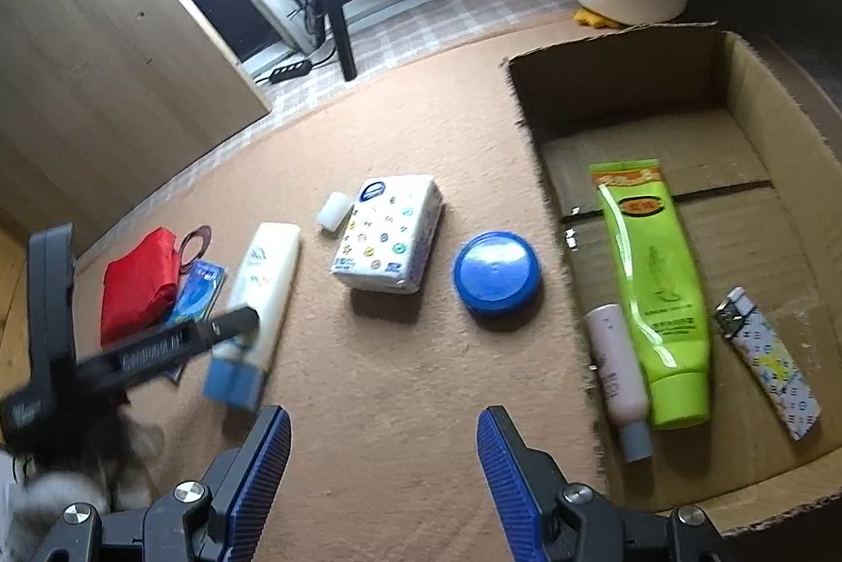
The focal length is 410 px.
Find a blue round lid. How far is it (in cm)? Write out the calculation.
Position in the image: (497, 271)
Endpoints: (455, 289), (538, 260)
Span in the image = sqrt((538 - 455)^2 + (289 - 260)^2) = 88 px
Physical span ≈ 4.9 cm
Distance = focal length * physical span / span in the image = 410 * 4.9 / 88 = 22.8 cm
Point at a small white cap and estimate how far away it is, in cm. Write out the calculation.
Position in the image: (333, 212)
Endpoints: (322, 230), (345, 194)
Span in the image = sqrt((345 - 322)^2 + (230 - 194)^2) = 43 px
Physical span ≈ 3.2 cm
Distance = focal length * physical span / span in the image = 410 * 3.2 / 43 = 30.5 cm
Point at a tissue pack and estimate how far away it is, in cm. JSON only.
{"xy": [387, 235], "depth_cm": 24.0}
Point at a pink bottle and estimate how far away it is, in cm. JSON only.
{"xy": [616, 366], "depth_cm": 15.5}
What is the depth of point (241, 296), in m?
0.284
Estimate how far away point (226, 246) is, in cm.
36.5
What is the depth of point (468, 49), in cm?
32.2
